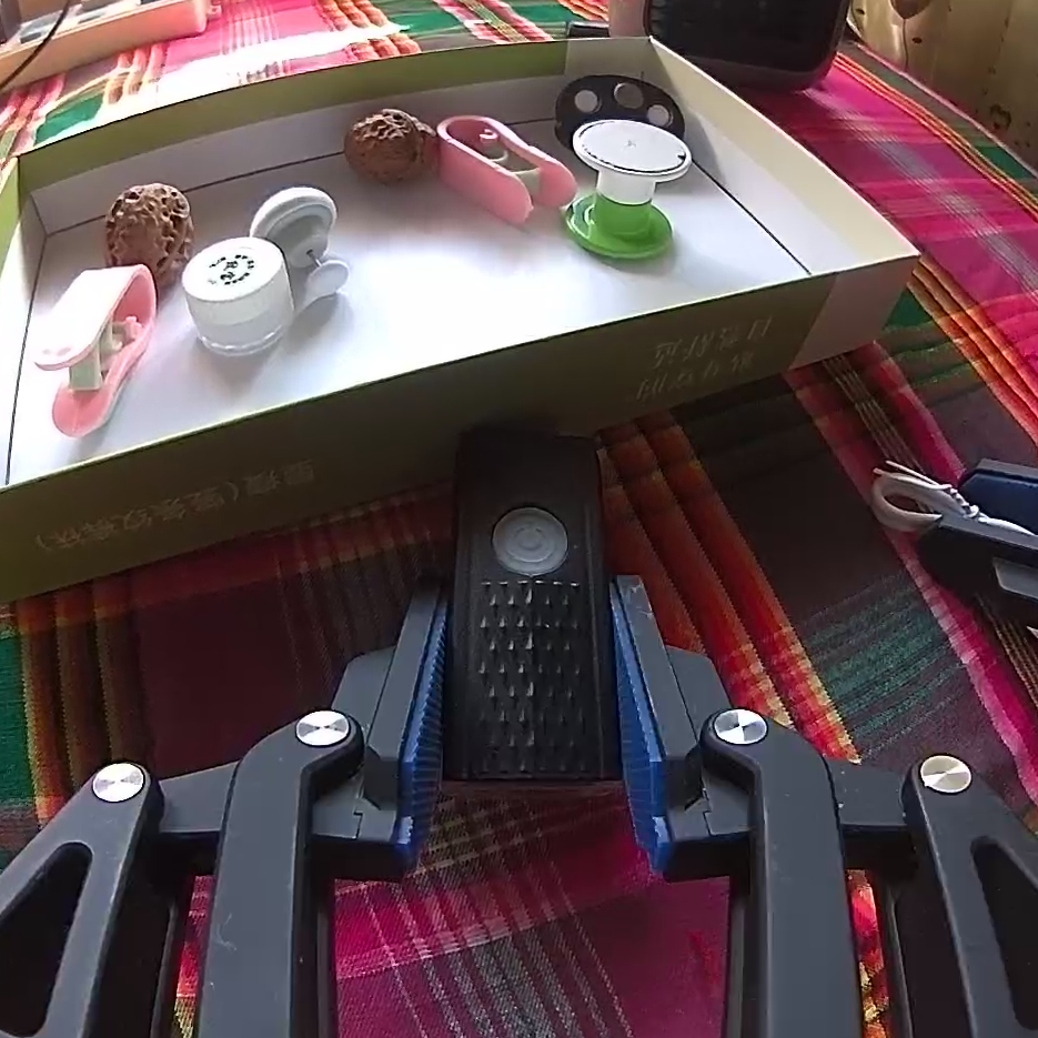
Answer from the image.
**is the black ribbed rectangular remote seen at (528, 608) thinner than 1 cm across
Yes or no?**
No

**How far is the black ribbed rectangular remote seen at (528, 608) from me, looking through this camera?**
Approx. 4.5 in

